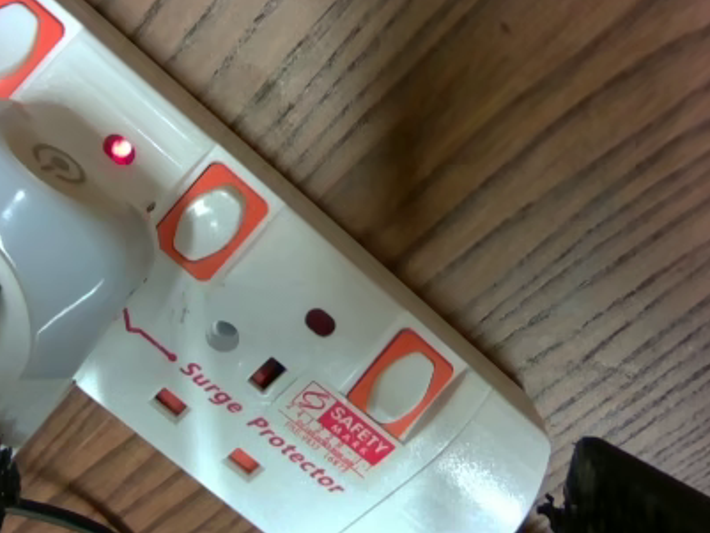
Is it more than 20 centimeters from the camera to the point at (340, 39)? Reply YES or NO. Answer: NO
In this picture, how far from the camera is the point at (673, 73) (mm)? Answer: The point at (673, 73) sits about 128 millimeters away.
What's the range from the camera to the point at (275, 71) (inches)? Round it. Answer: Roughly 5 inches from the viewpoint.
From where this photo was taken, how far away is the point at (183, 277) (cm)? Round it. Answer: That's 12 centimeters.
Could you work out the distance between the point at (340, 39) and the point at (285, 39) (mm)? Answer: They're about 12 millimeters apart.
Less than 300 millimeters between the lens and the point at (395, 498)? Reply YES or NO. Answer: YES
